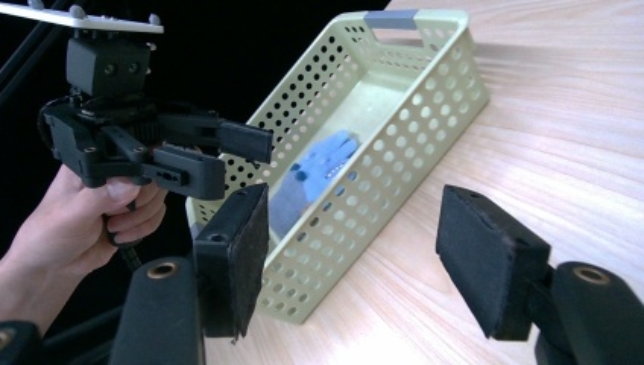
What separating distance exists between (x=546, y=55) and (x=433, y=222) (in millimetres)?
173

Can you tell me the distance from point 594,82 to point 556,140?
52 millimetres

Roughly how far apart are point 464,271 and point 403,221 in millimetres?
204

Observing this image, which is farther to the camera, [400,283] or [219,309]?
[400,283]

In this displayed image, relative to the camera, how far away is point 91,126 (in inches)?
8.23

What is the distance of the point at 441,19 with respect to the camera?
26.0cm

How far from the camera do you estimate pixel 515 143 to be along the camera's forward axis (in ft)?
0.835

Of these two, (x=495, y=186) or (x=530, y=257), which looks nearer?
(x=530, y=257)

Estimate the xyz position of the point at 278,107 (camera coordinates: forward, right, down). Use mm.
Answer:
(414, -54, -94)

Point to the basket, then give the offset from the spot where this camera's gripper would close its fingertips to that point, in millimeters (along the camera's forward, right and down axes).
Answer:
[410,107], offset (135, 58, -63)

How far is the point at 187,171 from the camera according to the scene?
0.594ft

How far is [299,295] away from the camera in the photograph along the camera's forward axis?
0.906ft

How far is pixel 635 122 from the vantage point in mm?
208

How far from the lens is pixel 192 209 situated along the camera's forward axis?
37.0 centimetres

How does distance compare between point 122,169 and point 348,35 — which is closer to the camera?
point 122,169

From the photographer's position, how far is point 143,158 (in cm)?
18.5

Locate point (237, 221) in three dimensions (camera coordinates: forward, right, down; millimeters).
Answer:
(76, -19, 9)

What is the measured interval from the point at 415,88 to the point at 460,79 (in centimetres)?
5.2
